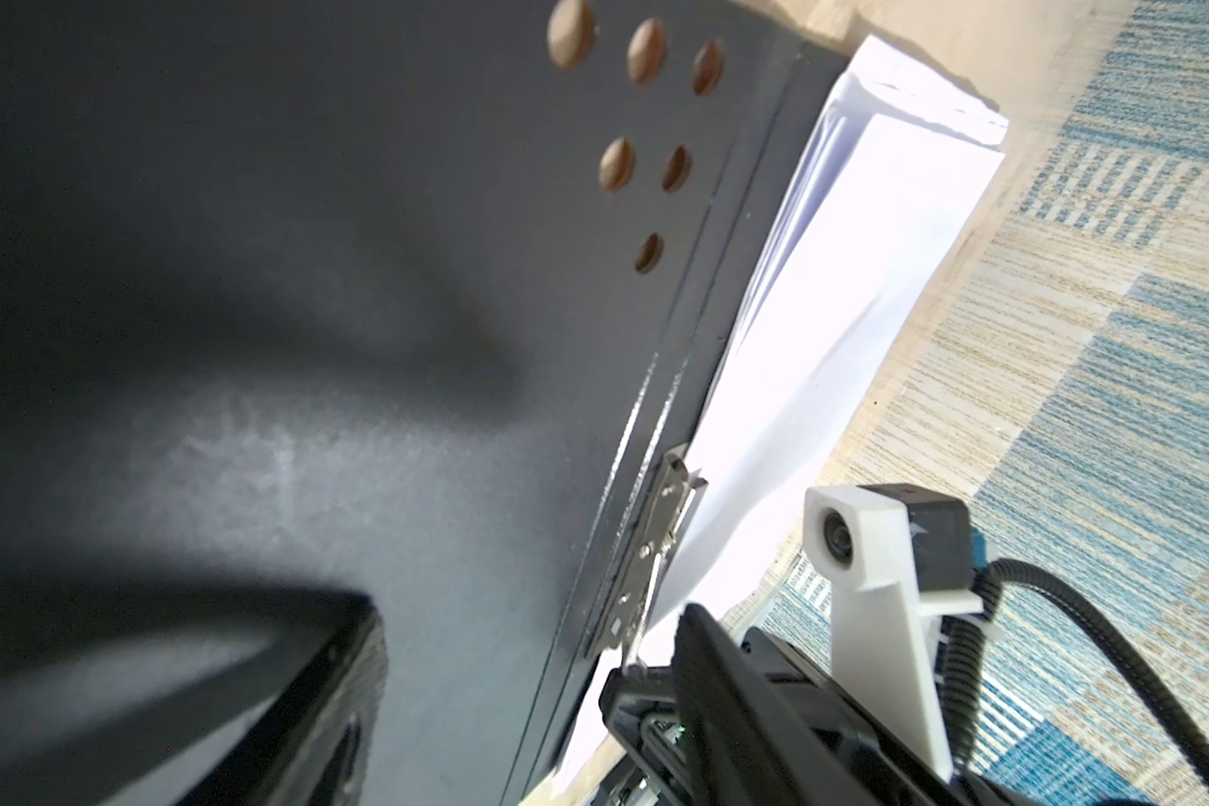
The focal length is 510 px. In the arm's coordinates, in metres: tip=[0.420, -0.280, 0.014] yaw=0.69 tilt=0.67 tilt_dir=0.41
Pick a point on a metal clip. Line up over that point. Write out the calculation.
Metal clip: at (659, 532)
Where the gripper would land: (477, 568)
Error right in the picture ≈ 0.067 m
Error up in the picture ≈ -0.049 m (measured parallel to the ground, though from here the point appears above the landing spot)
Picture right, in the arm's axes = (cos(yaw), sin(yaw)) = (cos(0.69), sin(0.69)) = (0.771, 0.637)
Picture up, in the arm's axes = (-sin(yaw), cos(yaw)) = (-0.637, 0.771)
Move = error right × picture right + error up × picture up = 0.067 × (0.771, 0.637) + (-0.049) × (-0.637, 0.771) = (0.083, 0.005) m
Target = tip + move = (0.420, -0.280) + (0.083, 0.005) = (0.503, -0.275) m
Length of the move = √(0.083² + 0.005²) = 0.083 m
Lined up already (within 0.02 m)? 0.083 ≥ 0.02, so no
